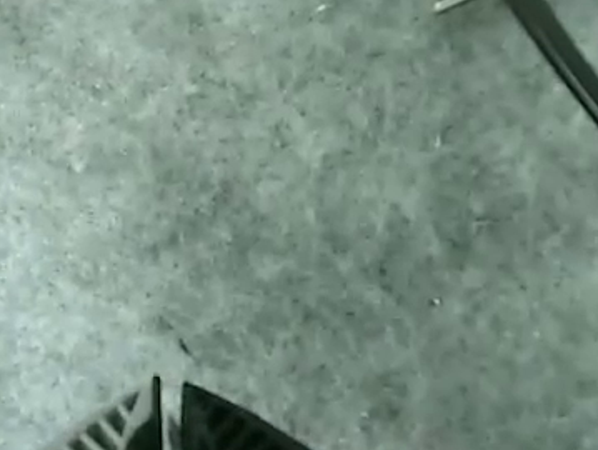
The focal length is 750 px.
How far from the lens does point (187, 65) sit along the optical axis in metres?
0.150

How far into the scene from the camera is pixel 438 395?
0.143m

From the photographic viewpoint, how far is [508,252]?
14.4 cm

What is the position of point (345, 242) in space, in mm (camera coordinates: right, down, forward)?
(9, 3, 146)

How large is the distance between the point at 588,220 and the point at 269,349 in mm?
64

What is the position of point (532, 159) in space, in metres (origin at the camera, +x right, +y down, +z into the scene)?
(0.043, -0.012, 0.144)

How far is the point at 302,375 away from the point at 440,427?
0.028 meters

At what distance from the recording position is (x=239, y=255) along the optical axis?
14.8 cm

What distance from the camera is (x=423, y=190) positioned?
14.6 centimetres

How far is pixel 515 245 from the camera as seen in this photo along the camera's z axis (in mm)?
144

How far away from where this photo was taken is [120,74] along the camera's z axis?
15.2cm

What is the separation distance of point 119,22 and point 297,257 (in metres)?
0.059

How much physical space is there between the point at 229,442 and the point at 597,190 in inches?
3.29

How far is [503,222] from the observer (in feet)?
0.473

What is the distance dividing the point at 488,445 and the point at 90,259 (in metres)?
0.086

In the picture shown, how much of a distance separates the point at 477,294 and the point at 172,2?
8.2cm

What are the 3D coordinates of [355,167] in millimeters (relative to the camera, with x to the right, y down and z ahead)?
(11, -11, 147)

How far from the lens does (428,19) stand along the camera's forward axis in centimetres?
14.7
